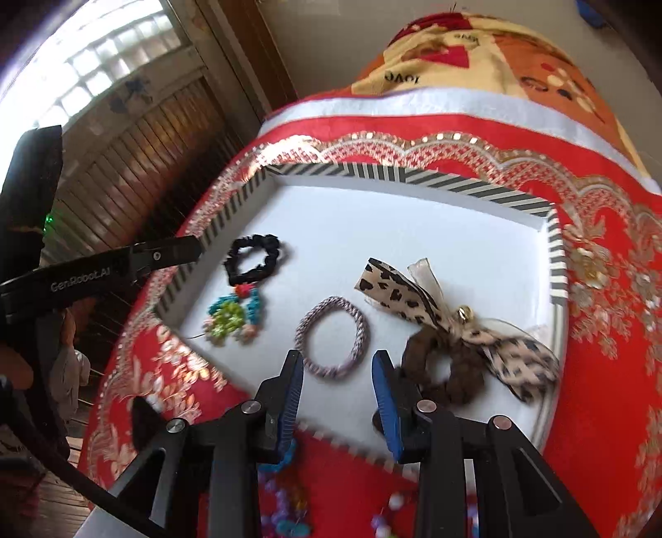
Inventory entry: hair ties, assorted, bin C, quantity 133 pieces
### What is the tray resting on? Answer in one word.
Cloth

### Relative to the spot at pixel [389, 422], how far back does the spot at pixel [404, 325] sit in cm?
The spot at pixel [404, 325] is 9.6 cm farther back.

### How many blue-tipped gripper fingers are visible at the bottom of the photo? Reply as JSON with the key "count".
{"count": 2}

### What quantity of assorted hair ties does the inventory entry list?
The entry lists 133 pieces.

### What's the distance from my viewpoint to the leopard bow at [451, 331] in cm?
I'd say 14.6 cm.

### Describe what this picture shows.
A black gripper with blue-tipped fingers reaches toward a white tray with a striped rim that holds hair ties and a leopard-print bow, set on a red embroidered cloth.

